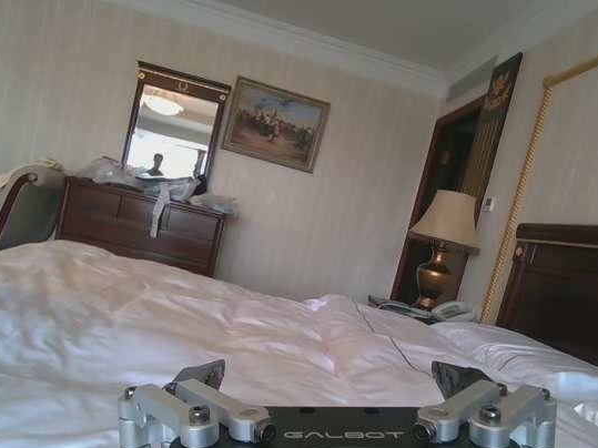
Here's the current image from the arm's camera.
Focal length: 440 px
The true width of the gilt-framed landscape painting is 2.6 ft.
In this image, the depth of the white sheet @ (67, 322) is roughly 2.9 ft.
